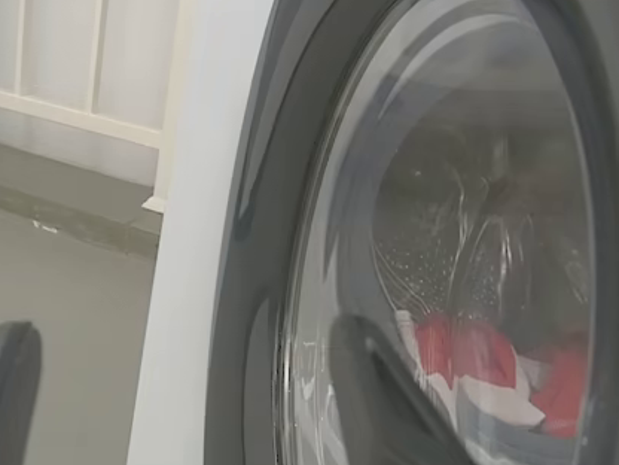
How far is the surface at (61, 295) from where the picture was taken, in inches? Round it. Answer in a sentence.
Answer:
From where the picture was taken, the surface at (61, 295) is about 51 in away.
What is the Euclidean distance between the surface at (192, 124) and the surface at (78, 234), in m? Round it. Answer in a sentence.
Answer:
The surface at (192, 124) and the surface at (78, 234) sit about 1.12 m from each other.
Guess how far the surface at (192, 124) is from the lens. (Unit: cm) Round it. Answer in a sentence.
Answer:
From the viewpoint of this photo, the surface at (192, 124) is 54 cm away.
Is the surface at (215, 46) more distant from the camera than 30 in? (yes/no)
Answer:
No
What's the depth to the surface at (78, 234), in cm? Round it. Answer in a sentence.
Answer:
The surface at (78, 234) sits 158 cm from the camera.
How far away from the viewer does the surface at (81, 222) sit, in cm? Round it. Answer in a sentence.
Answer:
The surface at (81, 222) has a depth from the camera of 156 cm.
